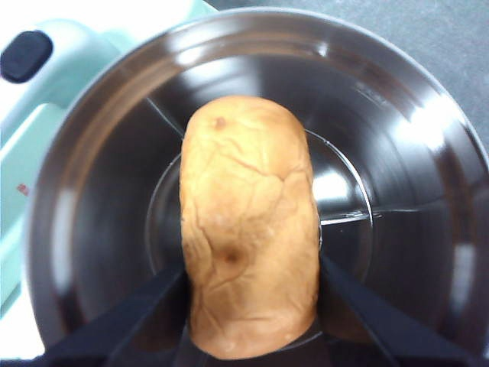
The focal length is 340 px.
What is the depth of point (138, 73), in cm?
12.2
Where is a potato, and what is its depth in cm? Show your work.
Position in the image: (244, 229)
Opposite edges: (181, 230), (319, 224)
Size in pixels = √((319 − 181)² + (230 − 224)²) = 138 px
Actual size ≈ 4.5 cm
Distance = focal length × actual size ÷ size in pixels = 340 × 4.5 ÷ 138 = 11.1 cm
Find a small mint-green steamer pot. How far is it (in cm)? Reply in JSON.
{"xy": [413, 192], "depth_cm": 13.7}
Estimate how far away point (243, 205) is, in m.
0.106
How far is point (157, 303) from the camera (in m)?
0.088
